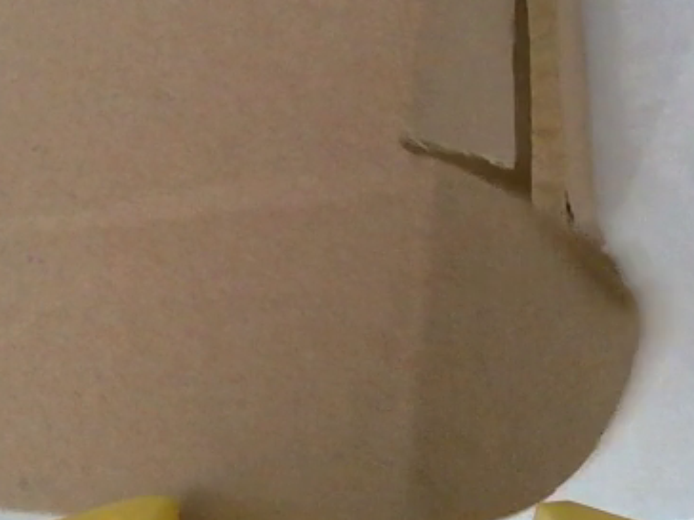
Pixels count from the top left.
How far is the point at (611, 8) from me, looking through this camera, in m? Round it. ~0.21 m.
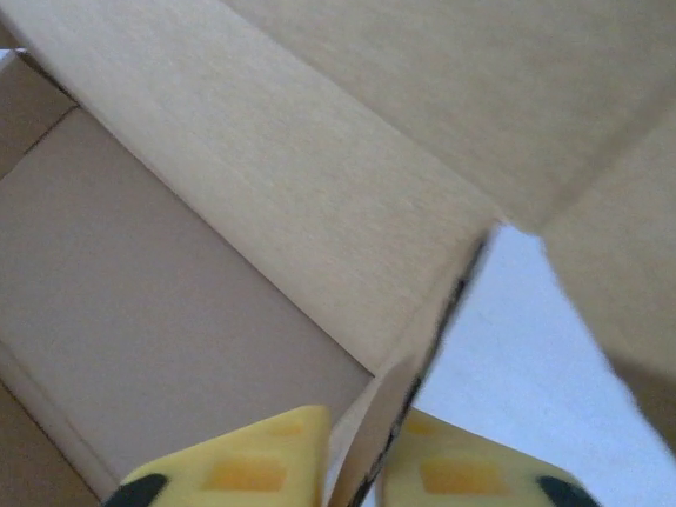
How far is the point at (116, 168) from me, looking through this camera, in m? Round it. ~0.31 m.
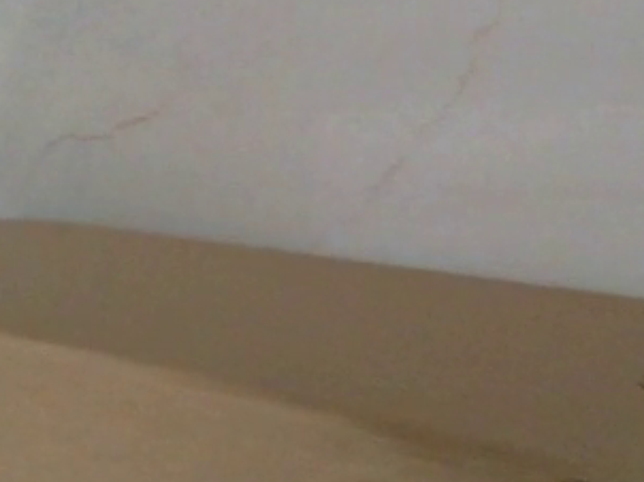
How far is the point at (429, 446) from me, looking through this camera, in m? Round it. ~0.12 m.
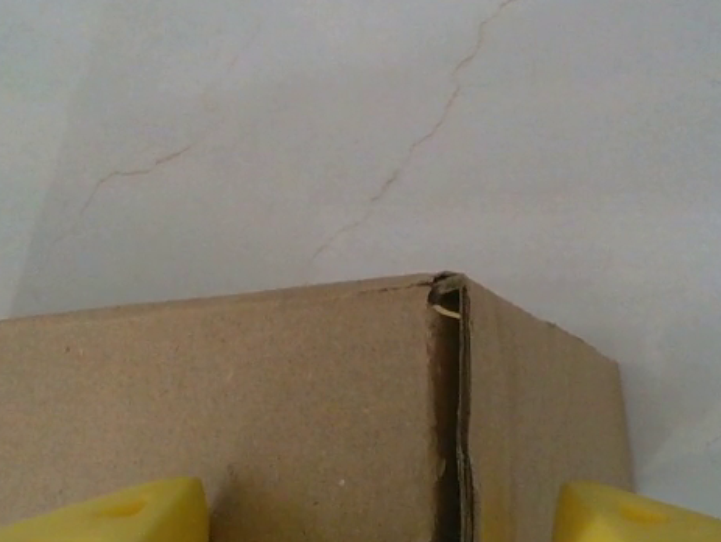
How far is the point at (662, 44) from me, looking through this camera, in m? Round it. ~0.22 m.
